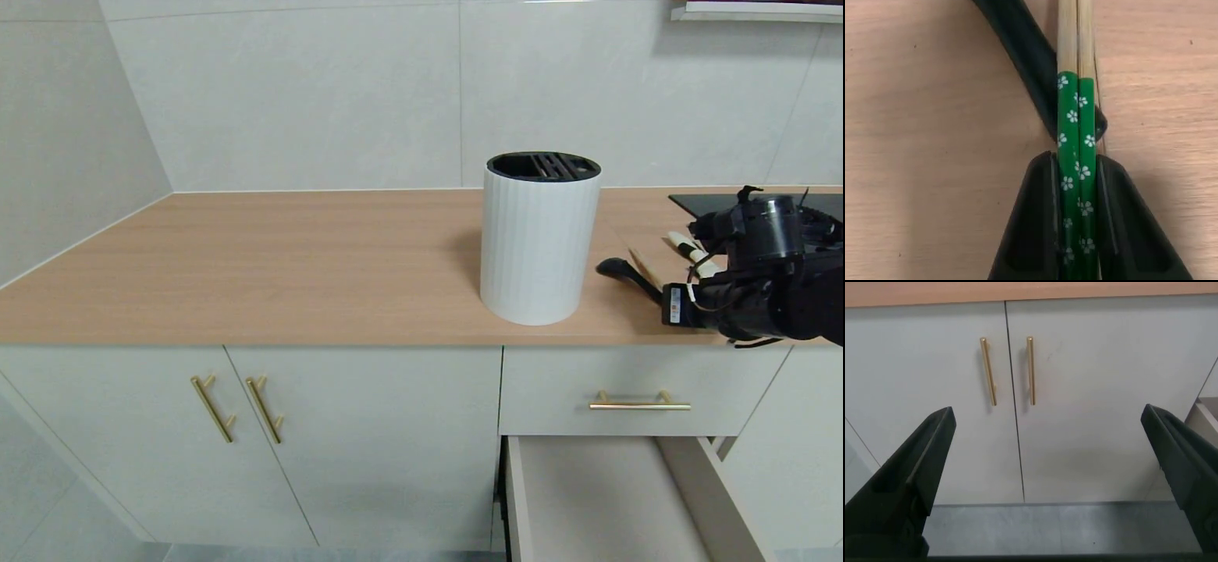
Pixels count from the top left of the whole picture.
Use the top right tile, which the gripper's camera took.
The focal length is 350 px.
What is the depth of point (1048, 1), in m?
0.170
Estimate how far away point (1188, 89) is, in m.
0.159
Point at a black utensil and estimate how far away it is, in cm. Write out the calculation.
Pixel: (1014, 48)
Opposite edges: (1010, 58), (1045, 36)
Size in pixels = sqrt((1045 - 1010)^2 + (58 - 36)^2) = 41 px
True size ≈ 1.8 cm
Depth = focal length * true size / size in pixels = 350 * 1.8 / 41 = 15.4 cm
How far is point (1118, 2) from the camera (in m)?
0.176
